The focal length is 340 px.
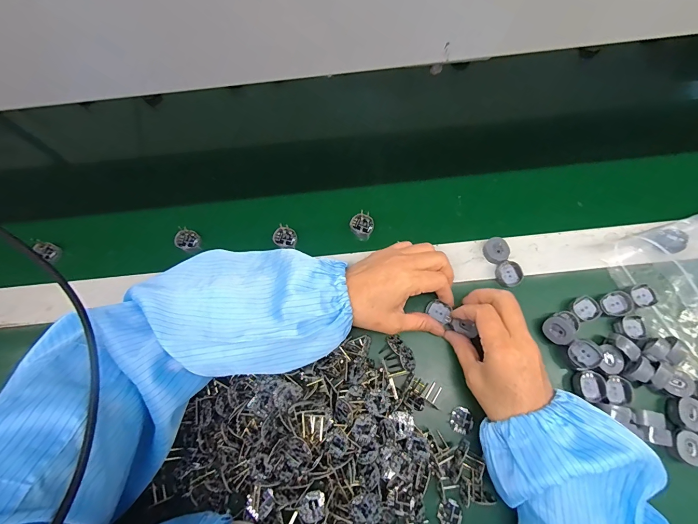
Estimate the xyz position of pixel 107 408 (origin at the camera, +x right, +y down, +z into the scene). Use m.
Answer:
(-0.186, 0.113, 0.262)

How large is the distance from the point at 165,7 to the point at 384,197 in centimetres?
30.5

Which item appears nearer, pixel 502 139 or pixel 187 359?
pixel 187 359

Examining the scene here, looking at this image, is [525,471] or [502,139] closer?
[525,471]

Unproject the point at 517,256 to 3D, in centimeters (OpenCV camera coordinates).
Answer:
(19.7, -0.7, 38.9)

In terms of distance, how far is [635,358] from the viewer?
32.9 cm

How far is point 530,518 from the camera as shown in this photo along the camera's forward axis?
275mm

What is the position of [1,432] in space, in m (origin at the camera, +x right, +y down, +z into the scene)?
(-0.221, 0.108, 0.217)

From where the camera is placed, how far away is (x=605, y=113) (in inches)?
33.04

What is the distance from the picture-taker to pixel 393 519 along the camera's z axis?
0.32m

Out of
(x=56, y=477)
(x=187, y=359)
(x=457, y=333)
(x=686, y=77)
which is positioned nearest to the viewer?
(x=56, y=477)

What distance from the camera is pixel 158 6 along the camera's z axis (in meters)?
0.18

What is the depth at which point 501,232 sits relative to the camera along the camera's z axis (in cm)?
41.6

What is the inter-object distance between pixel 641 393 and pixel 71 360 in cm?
53.0

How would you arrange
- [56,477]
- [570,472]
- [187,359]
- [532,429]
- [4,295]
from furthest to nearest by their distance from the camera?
[4,295], [187,359], [532,429], [570,472], [56,477]

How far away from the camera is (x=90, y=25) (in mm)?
165

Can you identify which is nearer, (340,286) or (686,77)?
(340,286)

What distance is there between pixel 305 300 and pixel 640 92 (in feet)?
3.31

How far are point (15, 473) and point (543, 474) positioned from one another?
34.4 cm

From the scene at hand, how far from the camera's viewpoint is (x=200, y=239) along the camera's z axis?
1.410 ft

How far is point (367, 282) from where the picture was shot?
0.33 meters

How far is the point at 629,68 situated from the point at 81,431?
1.13 m

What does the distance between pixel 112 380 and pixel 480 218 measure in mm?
417
